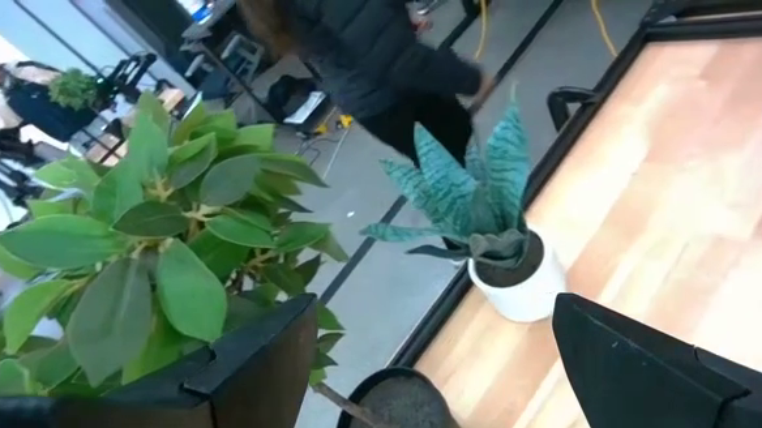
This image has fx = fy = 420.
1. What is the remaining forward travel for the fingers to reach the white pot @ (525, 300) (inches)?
12.1 in
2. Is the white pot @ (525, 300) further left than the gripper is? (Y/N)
N
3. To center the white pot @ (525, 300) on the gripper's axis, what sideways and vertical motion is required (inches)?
right: 5.0 in / down: 6.3 in
